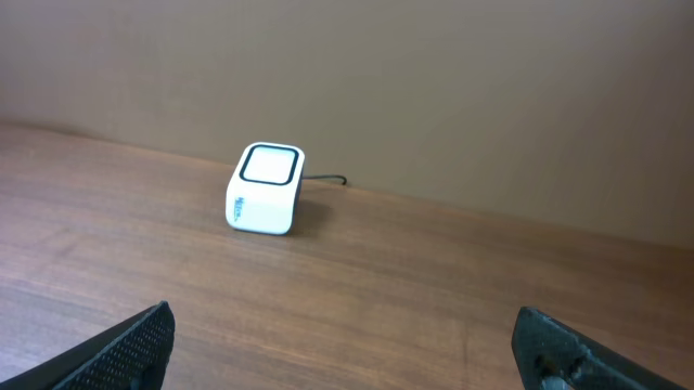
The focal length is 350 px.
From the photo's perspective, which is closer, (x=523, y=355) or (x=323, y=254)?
(x=523, y=355)

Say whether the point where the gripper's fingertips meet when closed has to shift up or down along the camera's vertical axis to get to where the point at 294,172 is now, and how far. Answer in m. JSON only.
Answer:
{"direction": "up", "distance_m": 0.064}

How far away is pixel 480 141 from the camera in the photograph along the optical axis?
567mm

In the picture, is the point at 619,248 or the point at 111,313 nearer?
the point at 111,313

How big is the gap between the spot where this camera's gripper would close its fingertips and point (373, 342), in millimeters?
257

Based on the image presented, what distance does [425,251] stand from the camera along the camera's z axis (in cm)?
47.7

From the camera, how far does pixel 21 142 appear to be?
0.66 meters

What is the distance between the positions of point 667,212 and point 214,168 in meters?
0.76

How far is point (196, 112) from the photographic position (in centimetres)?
64.8

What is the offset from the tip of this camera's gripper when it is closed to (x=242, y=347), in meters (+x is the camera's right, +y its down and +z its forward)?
(-0.088, 0.099, 0.211)

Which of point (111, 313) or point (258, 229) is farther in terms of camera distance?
point (258, 229)

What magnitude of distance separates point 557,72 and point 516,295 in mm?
327

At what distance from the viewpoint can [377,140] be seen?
0.60 meters

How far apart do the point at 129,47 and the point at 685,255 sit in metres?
0.99

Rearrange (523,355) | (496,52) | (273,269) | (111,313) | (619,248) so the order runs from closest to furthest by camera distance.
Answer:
(523,355), (111,313), (273,269), (496,52), (619,248)

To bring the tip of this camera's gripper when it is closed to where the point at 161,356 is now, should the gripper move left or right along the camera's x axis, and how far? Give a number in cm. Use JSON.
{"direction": "left", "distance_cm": 4.6}

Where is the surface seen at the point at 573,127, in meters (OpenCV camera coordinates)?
(0.349, -0.101, 0.531)

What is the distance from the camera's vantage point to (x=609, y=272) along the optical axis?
48.2cm

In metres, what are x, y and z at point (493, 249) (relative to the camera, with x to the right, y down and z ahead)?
(0.216, 0.080, 0.503)

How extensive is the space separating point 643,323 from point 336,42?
21.39 inches

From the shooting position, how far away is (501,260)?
479mm

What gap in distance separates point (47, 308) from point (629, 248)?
763 millimetres

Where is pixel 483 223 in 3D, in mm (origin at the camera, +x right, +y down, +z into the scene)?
(228, 49, 573)

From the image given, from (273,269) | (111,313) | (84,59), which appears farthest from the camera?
(84,59)

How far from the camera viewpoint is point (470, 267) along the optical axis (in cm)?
45.7

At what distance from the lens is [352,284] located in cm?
40.1

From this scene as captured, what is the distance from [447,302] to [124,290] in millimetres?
338
